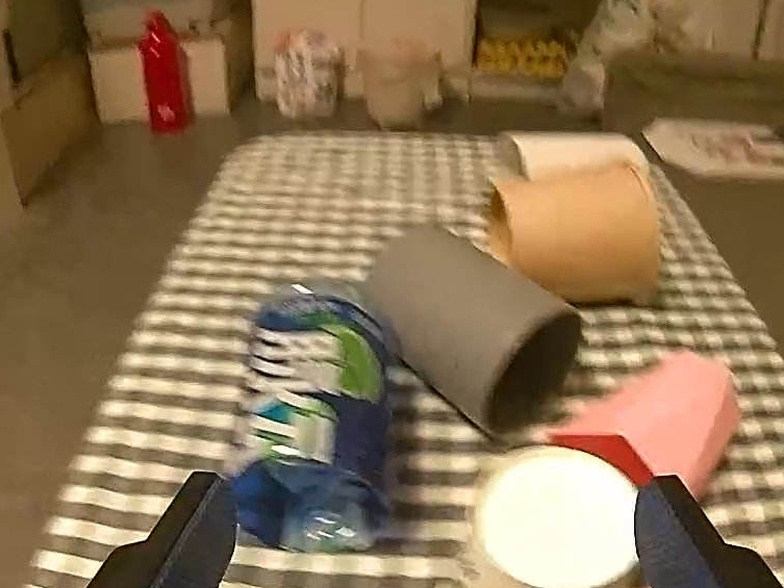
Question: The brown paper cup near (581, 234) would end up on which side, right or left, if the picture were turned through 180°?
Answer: Left.

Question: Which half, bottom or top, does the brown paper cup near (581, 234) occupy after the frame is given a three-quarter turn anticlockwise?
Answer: Bottom.

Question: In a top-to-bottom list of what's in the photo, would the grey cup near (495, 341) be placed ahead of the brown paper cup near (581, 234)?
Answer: No.

